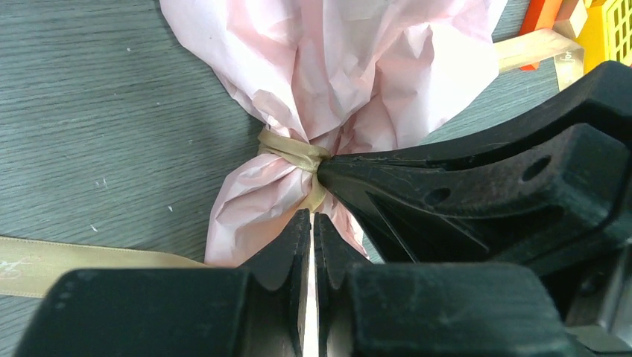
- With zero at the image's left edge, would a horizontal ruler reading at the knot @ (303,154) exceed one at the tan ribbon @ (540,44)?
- No.
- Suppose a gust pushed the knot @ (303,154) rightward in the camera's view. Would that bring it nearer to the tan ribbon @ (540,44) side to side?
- Yes.
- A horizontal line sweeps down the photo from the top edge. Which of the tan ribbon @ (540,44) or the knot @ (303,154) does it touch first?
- The tan ribbon.
